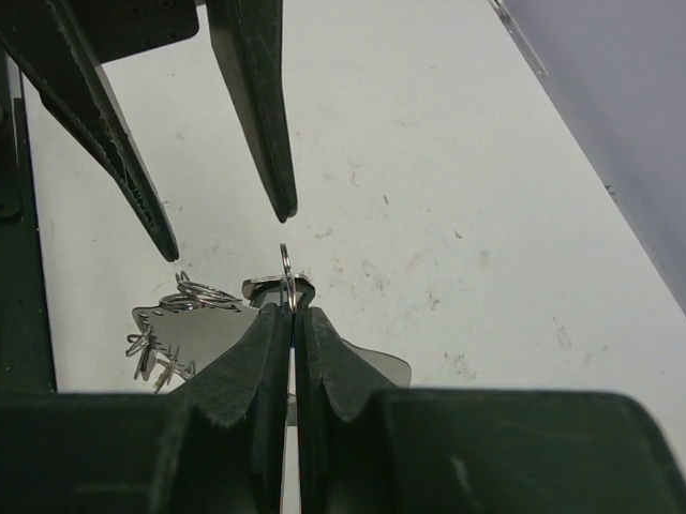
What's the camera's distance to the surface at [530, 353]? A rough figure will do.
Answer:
51 centimeters
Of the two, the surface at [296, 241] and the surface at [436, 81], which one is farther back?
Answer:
The surface at [436, 81]
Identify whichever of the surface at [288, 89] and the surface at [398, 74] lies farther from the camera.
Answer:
The surface at [398, 74]
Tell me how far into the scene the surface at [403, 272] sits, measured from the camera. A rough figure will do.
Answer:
49 centimeters
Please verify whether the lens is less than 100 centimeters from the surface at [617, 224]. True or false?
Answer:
True
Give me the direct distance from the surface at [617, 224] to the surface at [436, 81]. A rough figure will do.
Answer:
31 centimeters
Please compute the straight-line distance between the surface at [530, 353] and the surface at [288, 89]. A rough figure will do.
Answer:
40 centimeters
